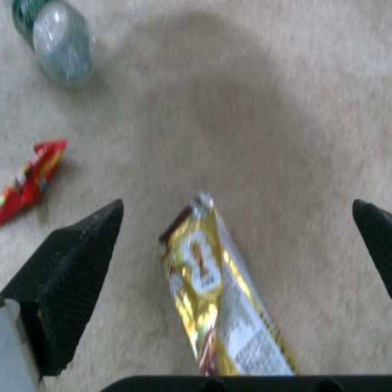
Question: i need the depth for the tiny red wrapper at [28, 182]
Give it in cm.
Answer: 25.2 centimeters, roughly.

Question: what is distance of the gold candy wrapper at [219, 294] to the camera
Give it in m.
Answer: The depth is 0.177 meters.

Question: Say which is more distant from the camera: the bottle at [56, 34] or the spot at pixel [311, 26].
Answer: The spot at pixel [311, 26] is more distant.

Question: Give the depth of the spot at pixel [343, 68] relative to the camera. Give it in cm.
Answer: Depth: 34.2 centimeters.

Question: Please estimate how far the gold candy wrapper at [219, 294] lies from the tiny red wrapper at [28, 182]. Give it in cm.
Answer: Estimated: 19.4 centimeters.

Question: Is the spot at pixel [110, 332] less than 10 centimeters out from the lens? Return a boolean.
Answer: false

